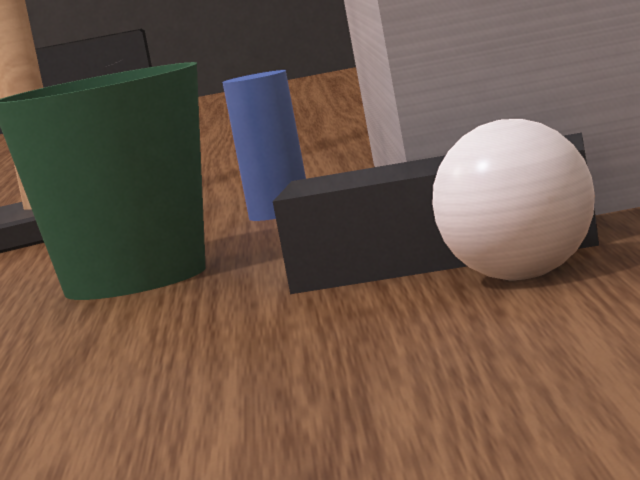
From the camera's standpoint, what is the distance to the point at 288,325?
2.141 feet

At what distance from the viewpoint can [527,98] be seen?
74.9cm

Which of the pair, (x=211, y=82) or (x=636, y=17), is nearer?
(x=636, y=17)

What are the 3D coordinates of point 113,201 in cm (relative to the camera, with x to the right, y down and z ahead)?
(-8.5, -1.6, 76.4)

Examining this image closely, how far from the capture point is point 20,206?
40.98 inches

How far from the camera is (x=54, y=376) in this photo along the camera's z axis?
641mm

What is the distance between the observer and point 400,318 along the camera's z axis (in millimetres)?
629

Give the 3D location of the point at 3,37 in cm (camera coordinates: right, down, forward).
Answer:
(-17.1, -10.9, 100.0)

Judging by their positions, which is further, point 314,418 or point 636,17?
point 636,17

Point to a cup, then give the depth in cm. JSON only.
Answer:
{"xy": [113, 177], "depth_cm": 76.1}

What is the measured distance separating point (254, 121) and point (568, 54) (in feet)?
0.68

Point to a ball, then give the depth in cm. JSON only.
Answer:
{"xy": [513, 199], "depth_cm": 62.5}

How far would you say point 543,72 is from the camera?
0.75 metres

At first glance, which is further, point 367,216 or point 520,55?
point 520,55

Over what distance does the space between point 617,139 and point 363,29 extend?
180 mm

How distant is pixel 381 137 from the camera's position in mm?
912

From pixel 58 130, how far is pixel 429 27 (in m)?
0.16

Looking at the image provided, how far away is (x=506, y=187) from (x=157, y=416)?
149 millimetres

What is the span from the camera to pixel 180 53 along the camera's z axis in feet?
14.25
